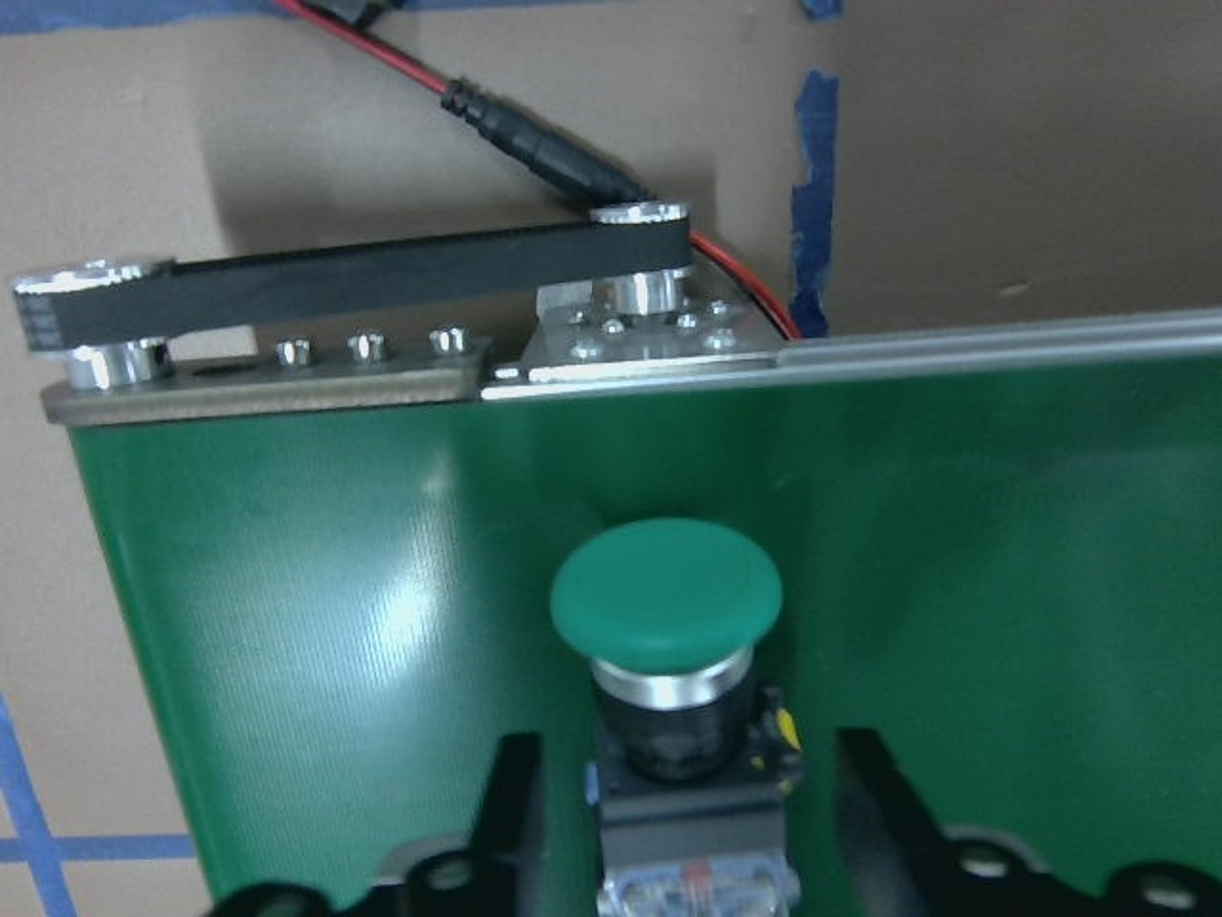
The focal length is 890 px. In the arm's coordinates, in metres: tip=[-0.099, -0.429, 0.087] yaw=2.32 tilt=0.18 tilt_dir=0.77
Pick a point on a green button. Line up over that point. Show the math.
Green button: at (659, 597)
Spot straight below the gripper: (684, 779)
Offset right in the picture ≈ -0.005 m
Offset up in the picture ≈ 0.039 m
Picture right, in the arm's axes = (cos(yaw), sin(yaw)) = (cos(2.32), sin(2.32)) = (-0.681, 0.732)
Picture up, in the arm's axes = (-sin(yaw), cos(yaw)) = (-0.732, -0.681)
Move = offset right × picture right + offset up × picture up = -0.005 × (-0.681, 0.732) + 0.039 × (-0.732, -0.681) = (-0.025, -0.030) m
New position = tip + move = (-0.099, -0.429) + (-0.025, -0.030) = (-0.124, -0.459) m
Distance to move = √((-0.025)² + (-0.030)²) = 0.039 m
Lined up before moving (within 0.02 m)? 0.039 ≥ 0.02, so no
